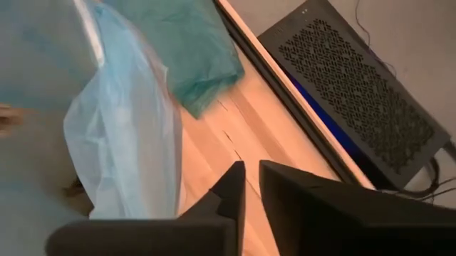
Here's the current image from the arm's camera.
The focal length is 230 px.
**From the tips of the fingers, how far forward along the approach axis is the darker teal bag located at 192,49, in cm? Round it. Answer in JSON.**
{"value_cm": 36}

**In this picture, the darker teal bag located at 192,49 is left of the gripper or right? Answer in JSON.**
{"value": "left"}

